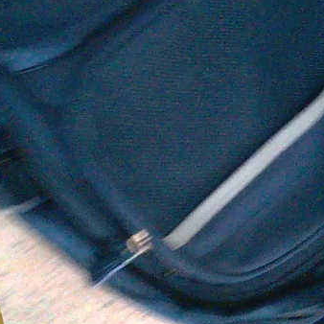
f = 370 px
Depth of the surface at (14, 89) from the viewer in millimetres?

207 mm.

is the backpack located at (256, 124) closer than 100 mm to the camera
(yes/no)

No.

Any idea how far the surface at (56, 7) is from the backpack located at (256, 124) in millimetres?

127 mm.

is the camera less than 440 mm away from the surface at (114, 93)
(yes/no)

Yes.

